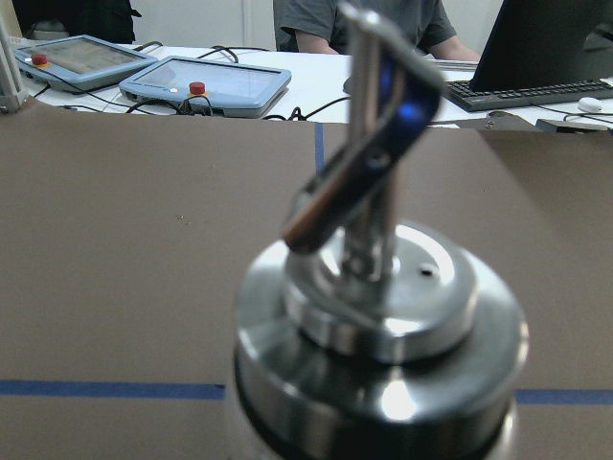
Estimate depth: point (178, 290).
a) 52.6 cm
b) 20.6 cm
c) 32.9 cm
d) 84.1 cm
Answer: c)
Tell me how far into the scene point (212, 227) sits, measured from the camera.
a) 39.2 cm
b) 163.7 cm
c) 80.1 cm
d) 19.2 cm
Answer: a)
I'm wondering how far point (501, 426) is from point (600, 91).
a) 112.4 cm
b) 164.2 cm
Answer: a)
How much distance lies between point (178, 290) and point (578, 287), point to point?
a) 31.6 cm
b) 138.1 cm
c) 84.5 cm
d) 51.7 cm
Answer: a)
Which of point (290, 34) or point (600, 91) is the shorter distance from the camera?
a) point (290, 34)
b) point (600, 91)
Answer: b)
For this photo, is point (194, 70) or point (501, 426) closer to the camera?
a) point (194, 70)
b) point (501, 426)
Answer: b)
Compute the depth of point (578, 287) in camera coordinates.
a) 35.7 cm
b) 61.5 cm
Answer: a)
